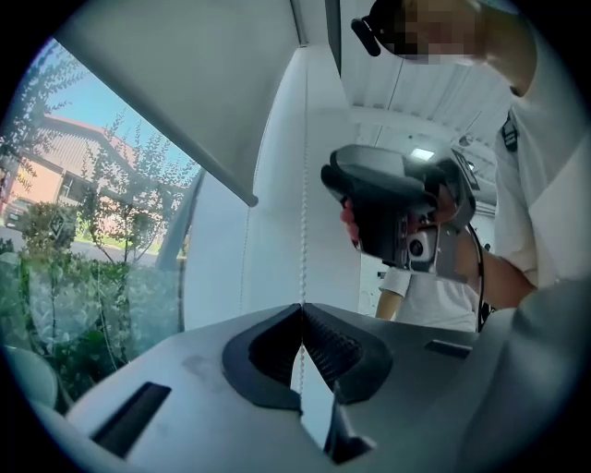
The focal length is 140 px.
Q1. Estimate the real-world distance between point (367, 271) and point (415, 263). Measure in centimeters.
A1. 257.9 centimeters.

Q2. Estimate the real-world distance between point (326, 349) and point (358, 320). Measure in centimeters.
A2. 2.9 centimeters.

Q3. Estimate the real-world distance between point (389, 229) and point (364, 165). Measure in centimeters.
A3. 8.3 centimeters.

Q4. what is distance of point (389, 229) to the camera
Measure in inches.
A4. 5.4 inches.

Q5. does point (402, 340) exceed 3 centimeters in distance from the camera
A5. Yep.

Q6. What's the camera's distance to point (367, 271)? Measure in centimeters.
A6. 234.4 centimeters.

